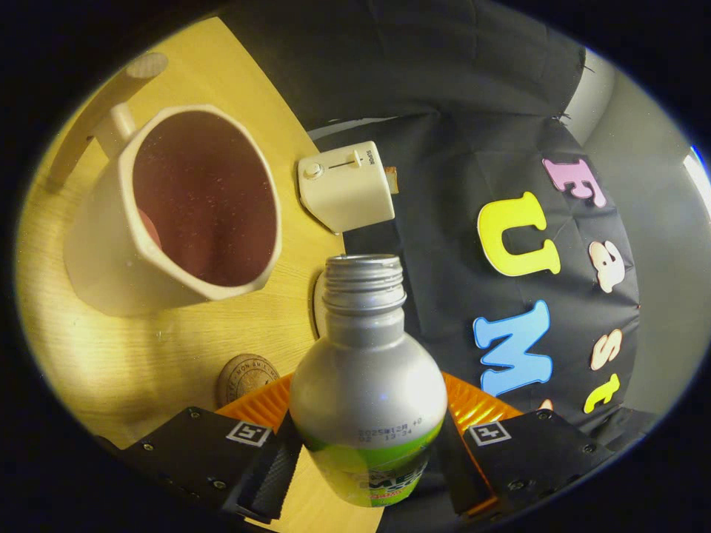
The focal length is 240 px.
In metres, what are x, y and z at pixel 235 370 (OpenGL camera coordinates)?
(-0.098, -0.094, -0.161)

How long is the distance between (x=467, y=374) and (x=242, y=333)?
65.8 cm

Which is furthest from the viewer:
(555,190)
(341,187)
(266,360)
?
(555,190)

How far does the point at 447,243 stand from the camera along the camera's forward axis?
0.687m

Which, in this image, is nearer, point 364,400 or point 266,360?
point 364,400

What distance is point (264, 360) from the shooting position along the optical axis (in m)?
0.197

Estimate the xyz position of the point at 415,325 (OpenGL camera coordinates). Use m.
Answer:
(0.168, -0.191, -0.655)

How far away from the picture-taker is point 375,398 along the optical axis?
0.072 meters

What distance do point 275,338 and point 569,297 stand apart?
34.24 inches

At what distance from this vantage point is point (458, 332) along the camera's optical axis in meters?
0.627

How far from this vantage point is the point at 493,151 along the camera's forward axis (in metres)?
0.727

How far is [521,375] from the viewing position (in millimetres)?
553

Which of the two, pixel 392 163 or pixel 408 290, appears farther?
pixel 392 163

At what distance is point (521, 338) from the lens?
581 mm

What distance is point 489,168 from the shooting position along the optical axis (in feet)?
2.349

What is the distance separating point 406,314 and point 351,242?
11.80 inches

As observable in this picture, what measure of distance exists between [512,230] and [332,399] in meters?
0.798

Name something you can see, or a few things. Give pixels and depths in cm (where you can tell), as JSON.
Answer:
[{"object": "cream box", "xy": [346, 185], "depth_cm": 42.0}, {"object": "bottle", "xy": [367, 392], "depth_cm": 7.3}, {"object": "cup", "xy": [182, 215]}, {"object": "round coaster", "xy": [245, 376], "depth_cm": 16.7}]
